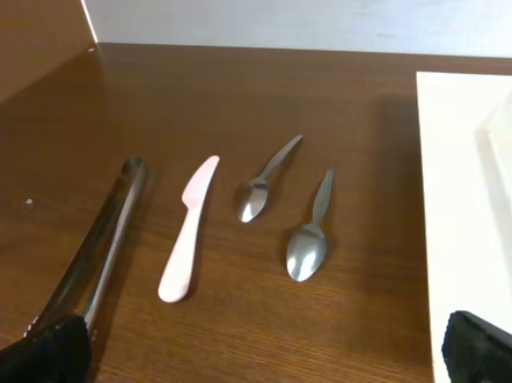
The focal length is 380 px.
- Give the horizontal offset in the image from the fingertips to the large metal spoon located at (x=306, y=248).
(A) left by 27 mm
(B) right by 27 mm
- (B) right by 27 mm
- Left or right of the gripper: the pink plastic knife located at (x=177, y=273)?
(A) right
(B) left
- (B) left
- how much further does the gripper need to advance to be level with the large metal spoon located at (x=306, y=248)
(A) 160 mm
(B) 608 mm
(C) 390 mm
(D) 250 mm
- (A) 160 mm
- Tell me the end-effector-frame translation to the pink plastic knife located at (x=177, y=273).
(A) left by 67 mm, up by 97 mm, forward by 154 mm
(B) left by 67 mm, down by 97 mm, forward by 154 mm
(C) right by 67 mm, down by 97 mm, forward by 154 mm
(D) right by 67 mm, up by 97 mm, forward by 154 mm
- (B) left by 67 mm, down by 97 mm, forward by 154 mm
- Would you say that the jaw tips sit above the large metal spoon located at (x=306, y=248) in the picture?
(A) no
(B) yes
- (A) no
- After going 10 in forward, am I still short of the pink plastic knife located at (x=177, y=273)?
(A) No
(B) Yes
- (A) No
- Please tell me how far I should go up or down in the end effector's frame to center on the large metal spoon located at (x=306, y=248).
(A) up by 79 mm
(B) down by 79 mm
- (B) down by 79 mm
